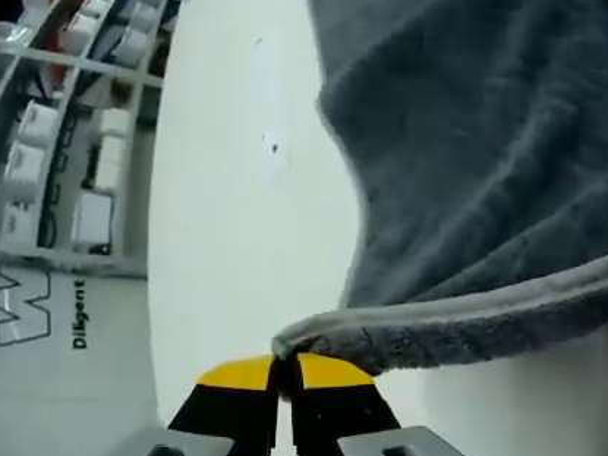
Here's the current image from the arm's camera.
estimated 3D distance, point (110, 74) to point (172, 198): 2.0 m
depth of point (277, 68): 0.4 m
point (110, 74) camera range: 1.9 m
nearer item, point (400, 30) vs point (47, 191): Point (400, 30)
estimated 3D distance, point (84, 31) to point (47, 191): 1.5 m
point (104, 164) camera range: 2.0 m
point (172, 198) depth (from camera): 0.7 m
point (84, 31) depth (from camera): 1.8 m
